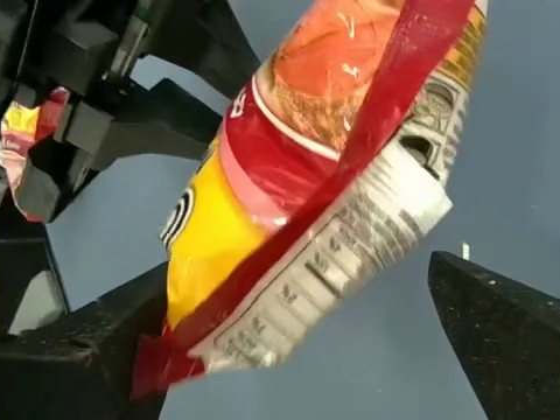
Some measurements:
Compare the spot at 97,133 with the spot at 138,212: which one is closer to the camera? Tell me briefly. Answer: Looks like the spot at 97,133.
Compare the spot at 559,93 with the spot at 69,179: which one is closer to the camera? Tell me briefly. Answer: Looks like the spot at 559,93.
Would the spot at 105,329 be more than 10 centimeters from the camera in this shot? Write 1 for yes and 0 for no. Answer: 0
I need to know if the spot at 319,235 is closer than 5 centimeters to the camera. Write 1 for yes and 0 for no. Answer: 0
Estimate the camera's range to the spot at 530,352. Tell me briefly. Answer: Close to 7.0 centimeters.
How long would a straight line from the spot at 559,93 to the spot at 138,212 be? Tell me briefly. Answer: About 25.7 centimeters.
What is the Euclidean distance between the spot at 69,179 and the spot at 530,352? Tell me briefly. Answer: approx 18.9 centimeters
